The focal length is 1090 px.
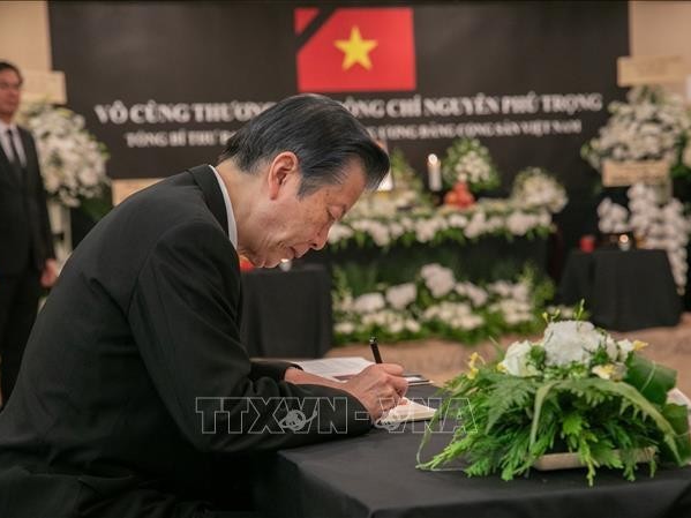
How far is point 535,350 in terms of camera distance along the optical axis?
157 cm

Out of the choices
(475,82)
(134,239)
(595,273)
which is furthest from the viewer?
(475,82)

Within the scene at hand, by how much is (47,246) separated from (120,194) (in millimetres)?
1861

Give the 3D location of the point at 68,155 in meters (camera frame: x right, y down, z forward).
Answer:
(-1.61, -0.60, 6.35)

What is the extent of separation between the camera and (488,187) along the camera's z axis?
25.8ft

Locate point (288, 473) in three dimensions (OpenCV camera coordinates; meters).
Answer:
(-0.09, 0.33, 1.70)

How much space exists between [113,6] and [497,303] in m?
3.59

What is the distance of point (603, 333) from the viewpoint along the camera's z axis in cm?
158

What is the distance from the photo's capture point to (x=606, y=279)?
697cm

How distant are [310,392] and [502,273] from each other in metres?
5.39

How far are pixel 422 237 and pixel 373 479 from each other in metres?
5.30

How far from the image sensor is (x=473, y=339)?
269 inches

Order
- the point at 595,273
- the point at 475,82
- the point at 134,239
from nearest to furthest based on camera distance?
the point at 134,239 < the point at 595,273 < the point at 475,82

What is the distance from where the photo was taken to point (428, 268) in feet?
22.6

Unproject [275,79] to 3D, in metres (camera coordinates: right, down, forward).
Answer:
(-0.53, -1.36, 8.23)

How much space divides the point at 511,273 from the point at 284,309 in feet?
5.41

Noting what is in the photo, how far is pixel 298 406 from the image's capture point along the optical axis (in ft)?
5.80

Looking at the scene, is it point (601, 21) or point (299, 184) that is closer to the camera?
point (299, 184)

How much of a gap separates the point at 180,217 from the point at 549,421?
64 centimetres

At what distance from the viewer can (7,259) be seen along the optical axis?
17.1 feet

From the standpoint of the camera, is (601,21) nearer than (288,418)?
No

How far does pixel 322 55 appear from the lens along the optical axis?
8280 millimetres

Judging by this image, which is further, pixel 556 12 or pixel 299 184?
pixel 556 12
